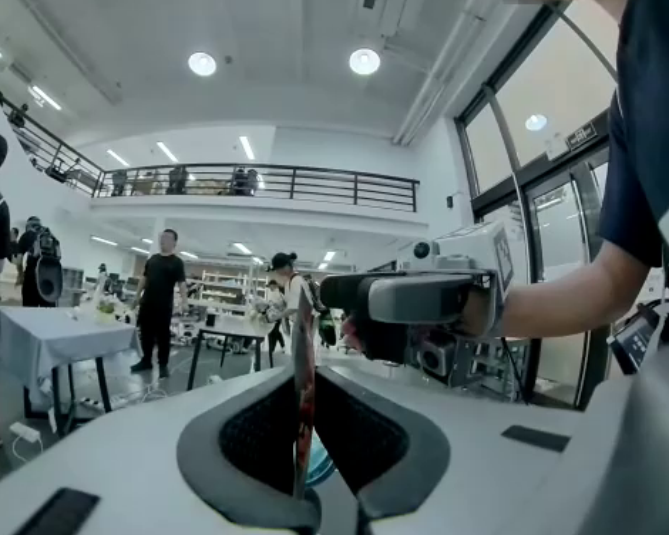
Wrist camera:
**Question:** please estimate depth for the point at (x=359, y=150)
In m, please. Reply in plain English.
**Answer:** Estimated at 5.11 meters.

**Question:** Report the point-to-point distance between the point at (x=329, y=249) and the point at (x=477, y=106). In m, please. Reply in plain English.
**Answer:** They're about 4.94 meters apart.

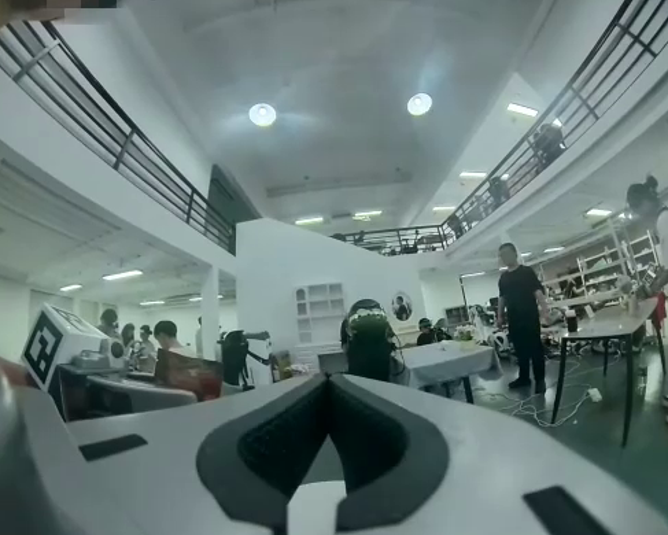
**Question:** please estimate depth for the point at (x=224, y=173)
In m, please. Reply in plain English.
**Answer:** Estimated at 5.22 meters.

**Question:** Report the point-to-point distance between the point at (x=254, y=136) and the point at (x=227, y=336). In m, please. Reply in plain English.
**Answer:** They're about 5.05 meters apart.

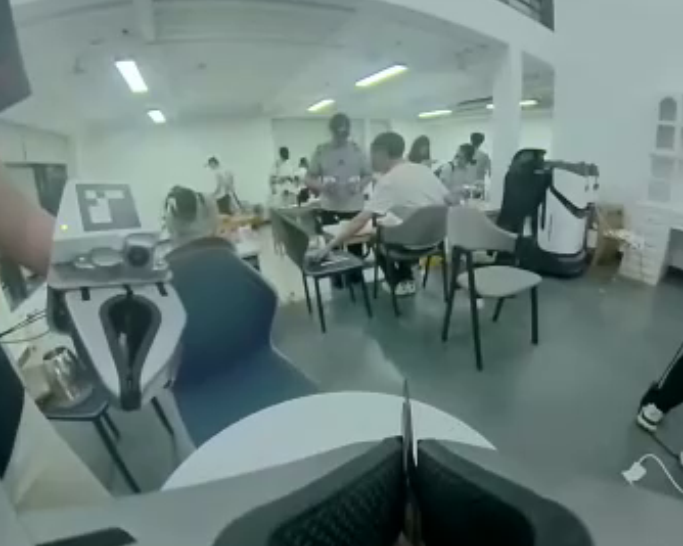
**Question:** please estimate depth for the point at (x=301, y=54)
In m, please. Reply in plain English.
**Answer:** Estimated at 3.91 meters.

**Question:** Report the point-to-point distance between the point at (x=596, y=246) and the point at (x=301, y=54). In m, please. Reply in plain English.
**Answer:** They're about 4.51 meters apart.

